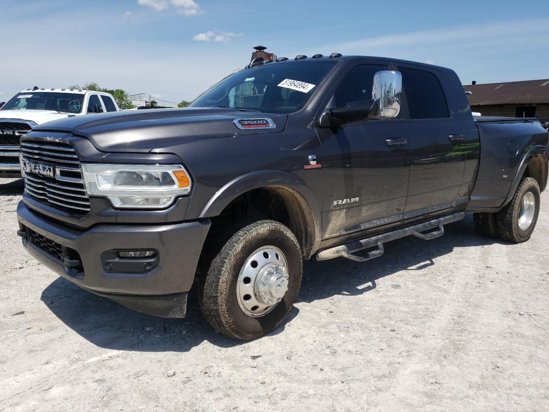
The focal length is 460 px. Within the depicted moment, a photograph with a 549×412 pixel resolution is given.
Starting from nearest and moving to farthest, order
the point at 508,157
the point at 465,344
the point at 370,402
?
the point at 370,402 → the point at 465,344 → the point at 508,157

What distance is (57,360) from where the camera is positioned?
2885 millimetres

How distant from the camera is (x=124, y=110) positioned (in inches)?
143

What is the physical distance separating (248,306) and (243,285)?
164 millimetres

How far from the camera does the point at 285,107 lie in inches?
139

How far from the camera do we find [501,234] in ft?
19.0

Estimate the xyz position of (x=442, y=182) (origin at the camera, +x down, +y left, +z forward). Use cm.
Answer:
(-24, -165, 455)

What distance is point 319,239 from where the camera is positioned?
354cm

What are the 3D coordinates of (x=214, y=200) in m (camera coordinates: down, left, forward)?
(-0.03, 0.35, 2.75)

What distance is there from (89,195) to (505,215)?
192 inches

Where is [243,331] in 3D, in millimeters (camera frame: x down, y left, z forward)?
(817, 204, 3041)

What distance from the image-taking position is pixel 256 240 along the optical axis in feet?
9.81

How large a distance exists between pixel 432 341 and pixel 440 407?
0.78 metres

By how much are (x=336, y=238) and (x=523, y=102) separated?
3306 cm

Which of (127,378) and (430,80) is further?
(430,80)

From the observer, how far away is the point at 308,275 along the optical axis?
4.54 m

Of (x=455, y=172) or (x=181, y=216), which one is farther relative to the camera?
(x=455, y=172)

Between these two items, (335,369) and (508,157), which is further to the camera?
(508,157)

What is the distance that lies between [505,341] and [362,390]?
4.13 feet

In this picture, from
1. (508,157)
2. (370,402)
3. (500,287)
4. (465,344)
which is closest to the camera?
(370,402)

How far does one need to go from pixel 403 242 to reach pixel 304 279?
77.2 inches

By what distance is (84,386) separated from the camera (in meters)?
2.60

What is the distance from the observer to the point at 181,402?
8.14ft
